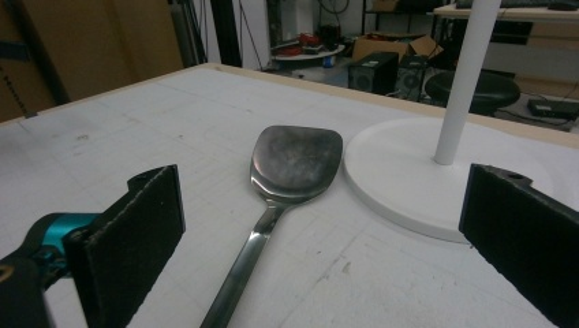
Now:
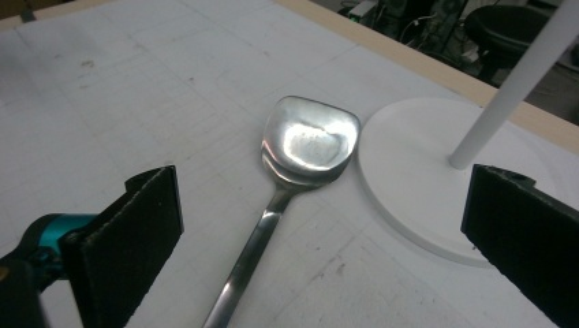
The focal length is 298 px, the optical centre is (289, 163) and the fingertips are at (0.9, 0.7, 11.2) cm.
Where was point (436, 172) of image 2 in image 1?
[424, 171]
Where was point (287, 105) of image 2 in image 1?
[270, 134]
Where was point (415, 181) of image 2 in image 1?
[406, 179]
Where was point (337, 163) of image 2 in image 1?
[326, 174]
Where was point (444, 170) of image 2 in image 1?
[431, 168]
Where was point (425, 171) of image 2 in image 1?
[413, 171]
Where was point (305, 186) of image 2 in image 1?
[296, 199]
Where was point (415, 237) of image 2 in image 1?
[419, 225]
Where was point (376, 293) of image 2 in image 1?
[390, 285]
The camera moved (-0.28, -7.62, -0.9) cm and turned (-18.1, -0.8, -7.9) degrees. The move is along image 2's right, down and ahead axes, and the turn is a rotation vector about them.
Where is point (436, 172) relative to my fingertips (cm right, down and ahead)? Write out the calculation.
Match in image 1: (424, 171)
Lens distortion: small
Corrected for the turn = (424, 171) rotated by (18.1, 0.8, 7.9) degrees = (438, 94)
Shift in y = 94 - 172 = -78 px
Pixels from centre = 94 - 163 = -69 px
Depth = (focal length * move down - pixels from centre * move ahead) / shift = (298 * (-7.62) - (-69) * (-0.9)) / (-78) = (-2270.76 - 62.1) / (-78) = -2332.86 / (-78) = 29.9 cm
Right of the camera = (x - centre x) * depth / focal length = (436 - 289) * 29.9 / 298 = 14.7 cm
Down from the camera = (y - centre y) * depth / focal length = (172 - 163) * 29.9 / 298 = 0.9 cm
From the fingertips = (right, down, depth) - fingertips = (14.7, 0.9, 29.9) - (0.9, 0.7, 11.2) = (13.8, 0.2, 18.7) cm
Between the fingers? no
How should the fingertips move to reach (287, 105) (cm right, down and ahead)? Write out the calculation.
Match in image 1: (270, 134)
Lens distortion: small
Corrected for the turn = (270, 134) rotated by (18.1, 0.8, 7.9) degrees = (284, 30)
Shift in y = 30 - 105 = -75 px
Pixels from centre = 30 - 163 = -133 px
Depth = (focal length * move down - pixels from centre * move ahead) / shift = (298 * (-7.62) - (-133) * (-0.9)) / (-75) = (-2270.76 - 119.7) / (-75) = -2390.46 / (-75) = 31.9 cm
Right of the camera = (x - centre x) * depth / focal length = (287 - 289) * 31.9 / 298 = -0.2 cm
Down from the camera = (y - centre y) * depth / focal length = (105 - 163) * 31.9 / 298 = -6.2 cm
From the fingertips = (right, down, depth) - fingertips = (-0.2, -6.2, 31.9) - (0.9, 0.7, 11.2) = (-1.1, -6.9, 20.7) cm
Between the fingers? no
